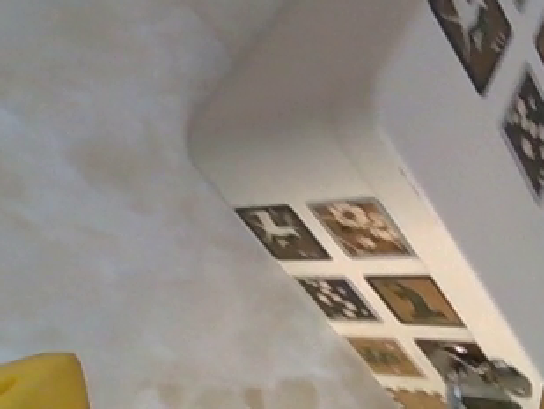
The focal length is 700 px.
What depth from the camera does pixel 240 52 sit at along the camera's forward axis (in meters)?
0.261

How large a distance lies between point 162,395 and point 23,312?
0.055 metres

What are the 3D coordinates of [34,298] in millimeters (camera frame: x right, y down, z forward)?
(-66, 26, 200)

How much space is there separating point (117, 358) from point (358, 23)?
128 millimetres

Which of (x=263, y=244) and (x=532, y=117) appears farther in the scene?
(x=263, y=244)

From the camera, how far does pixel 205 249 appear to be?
24.4 cm

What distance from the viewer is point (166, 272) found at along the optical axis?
232mm

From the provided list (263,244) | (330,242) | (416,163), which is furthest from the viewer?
(263,244)

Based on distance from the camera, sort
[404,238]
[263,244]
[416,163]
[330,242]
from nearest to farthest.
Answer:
[416,163]
[404,238]
[330,242]
[263,244]

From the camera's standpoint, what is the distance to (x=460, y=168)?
205mm

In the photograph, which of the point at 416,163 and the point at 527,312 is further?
the point at 527,312

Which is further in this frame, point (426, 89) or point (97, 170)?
point (97, 170)

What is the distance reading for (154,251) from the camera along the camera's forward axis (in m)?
0.229

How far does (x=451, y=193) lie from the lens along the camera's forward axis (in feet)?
0.657

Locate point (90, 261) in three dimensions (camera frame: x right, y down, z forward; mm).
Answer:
(-54, 17, 212)

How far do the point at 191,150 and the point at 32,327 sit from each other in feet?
0.253

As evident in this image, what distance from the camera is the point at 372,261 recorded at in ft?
0.766

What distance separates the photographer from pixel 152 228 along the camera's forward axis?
0.229 metres

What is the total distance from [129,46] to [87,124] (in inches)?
1.22

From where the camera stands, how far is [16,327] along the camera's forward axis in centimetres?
19.6

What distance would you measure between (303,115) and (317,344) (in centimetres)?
11.5

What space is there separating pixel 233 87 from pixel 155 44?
0.031 metres

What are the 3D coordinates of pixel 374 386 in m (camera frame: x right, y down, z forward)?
(0.044, 0.078, 0.303)
